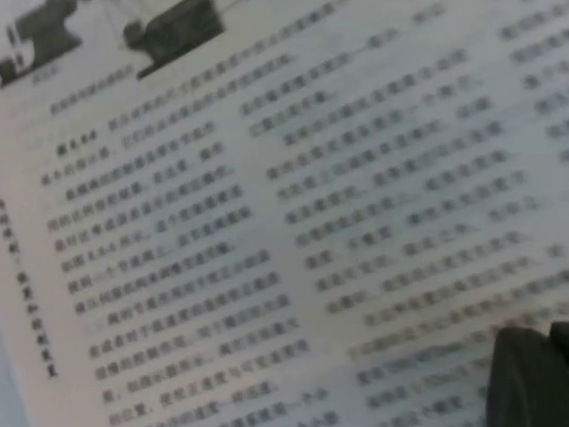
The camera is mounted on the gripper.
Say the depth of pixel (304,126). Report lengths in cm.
It's about 13.9 cm away.

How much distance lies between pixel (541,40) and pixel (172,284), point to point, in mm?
roughly 93 mm

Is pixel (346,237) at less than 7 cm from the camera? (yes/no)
no

